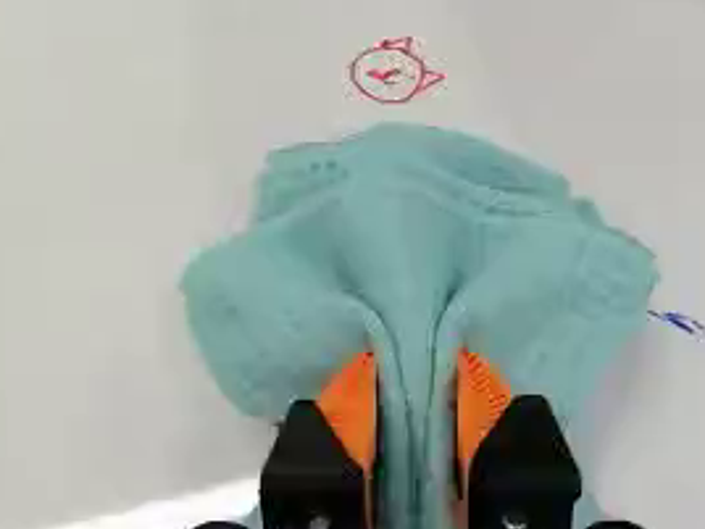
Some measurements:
the white table seen at column 67, row 275 observed depth (cm) = 29.4
nearest to cam (the towel seen at column 451, row 235|the red doodle seen at column 395, row 75) = towel
pixel column 664, row 48 or pixel column 174, row 469 farther away = pixel column 664, row 48
real distance the white table seen at column 67, row 275 to the red doodle seen at column 395, row 75 (cm) = 19.1
depth reading for pixel column 522, row 343 (cm) = 20.8
true distance the towel seen at column 451, row 235 to pixel column 522, row 343 (cm) = 4.4
